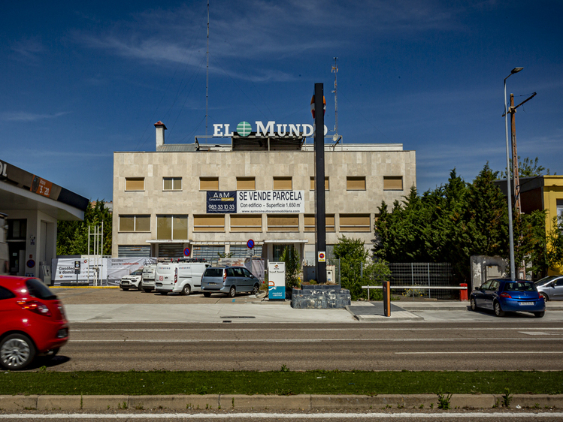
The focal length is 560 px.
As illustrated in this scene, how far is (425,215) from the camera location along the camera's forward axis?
36907 millimetres

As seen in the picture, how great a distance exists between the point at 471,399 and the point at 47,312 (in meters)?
7.11

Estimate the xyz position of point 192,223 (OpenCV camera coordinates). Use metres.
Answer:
(-8.13, 1.14, 50.55)

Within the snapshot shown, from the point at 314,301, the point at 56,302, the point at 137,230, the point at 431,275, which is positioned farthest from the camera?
the point at 137,230

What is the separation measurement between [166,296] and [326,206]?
24.1 meters

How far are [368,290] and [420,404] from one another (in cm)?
2159

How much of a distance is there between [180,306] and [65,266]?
2144 cm

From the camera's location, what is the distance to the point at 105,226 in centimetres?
7693

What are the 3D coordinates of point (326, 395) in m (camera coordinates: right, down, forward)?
(0.58, 2.38, 7.28)

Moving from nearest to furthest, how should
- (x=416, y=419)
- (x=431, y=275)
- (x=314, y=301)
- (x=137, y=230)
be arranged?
(x=416, y=419) → (x=314, y=301) → (x=431, y=275) → (x=137, y=230)

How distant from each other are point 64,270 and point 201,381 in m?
38.5

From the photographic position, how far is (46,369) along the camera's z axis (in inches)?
378

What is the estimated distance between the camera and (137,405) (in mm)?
6986

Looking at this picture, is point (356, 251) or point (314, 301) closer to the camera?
point (314, 301)

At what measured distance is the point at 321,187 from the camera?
27117mm

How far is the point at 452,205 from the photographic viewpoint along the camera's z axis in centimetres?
3439

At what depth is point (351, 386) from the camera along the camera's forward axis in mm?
7887

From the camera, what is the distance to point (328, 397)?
722 centimetres

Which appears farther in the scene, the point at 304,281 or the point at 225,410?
the point at 304,281

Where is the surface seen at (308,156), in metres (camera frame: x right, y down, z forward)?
(2.46, -5.02, 51.37)

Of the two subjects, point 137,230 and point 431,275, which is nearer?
point 431,275

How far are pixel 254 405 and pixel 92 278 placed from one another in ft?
129

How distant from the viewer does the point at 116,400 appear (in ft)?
23.1
